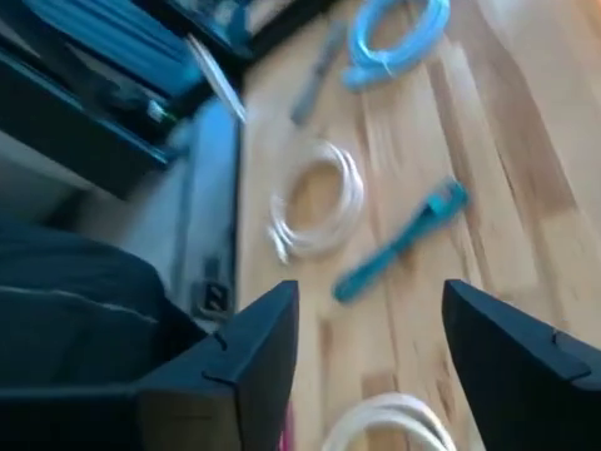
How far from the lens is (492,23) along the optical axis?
416 mm

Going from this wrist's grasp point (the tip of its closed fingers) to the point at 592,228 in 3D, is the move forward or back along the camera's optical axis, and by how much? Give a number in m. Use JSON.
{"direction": "forward", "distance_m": 0.180}

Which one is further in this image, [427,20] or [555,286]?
[427,20]

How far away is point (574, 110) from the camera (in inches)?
12.86

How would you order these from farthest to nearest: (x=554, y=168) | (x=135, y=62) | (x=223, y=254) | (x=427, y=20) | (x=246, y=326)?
(x=135, y=62)
(x=223, y=254)
(x=427, y=20)
(x=554, y=168)
(x=246, y=326)

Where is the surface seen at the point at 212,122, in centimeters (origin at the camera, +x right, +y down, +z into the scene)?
(-60.5, -71.9, 288.3)

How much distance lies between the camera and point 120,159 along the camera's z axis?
3.180 m

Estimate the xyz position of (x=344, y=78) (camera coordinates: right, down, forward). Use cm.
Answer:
(6.0, -19.6, 53.6)

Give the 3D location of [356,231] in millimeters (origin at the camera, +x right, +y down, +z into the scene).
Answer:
(63, 6, 449)

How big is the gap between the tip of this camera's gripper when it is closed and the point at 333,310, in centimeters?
33.3

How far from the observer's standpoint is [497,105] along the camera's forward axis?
0.379 m

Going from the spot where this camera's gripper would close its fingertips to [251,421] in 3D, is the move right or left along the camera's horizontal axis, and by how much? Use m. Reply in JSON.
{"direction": "left", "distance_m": 0.029}

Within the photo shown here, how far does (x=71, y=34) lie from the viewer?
284.8 centimetres

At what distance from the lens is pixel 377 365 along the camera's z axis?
14.79 inches

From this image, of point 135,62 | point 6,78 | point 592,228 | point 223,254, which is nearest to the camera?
point 592,228

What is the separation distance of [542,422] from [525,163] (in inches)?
13.21

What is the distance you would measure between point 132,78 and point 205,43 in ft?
9.020

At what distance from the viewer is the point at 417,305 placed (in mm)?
368

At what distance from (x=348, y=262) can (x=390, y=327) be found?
0.090 m

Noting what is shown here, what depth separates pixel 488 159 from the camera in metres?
0.367

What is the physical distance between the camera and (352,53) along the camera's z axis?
537mm

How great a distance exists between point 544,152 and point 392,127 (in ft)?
0.574

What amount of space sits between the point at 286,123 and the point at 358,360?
0.369 meters

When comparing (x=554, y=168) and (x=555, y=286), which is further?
(x=554, y=168)

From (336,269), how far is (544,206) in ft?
0.716

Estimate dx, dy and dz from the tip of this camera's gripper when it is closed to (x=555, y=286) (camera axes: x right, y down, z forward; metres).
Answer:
(0.175, 0.028, 0.185)
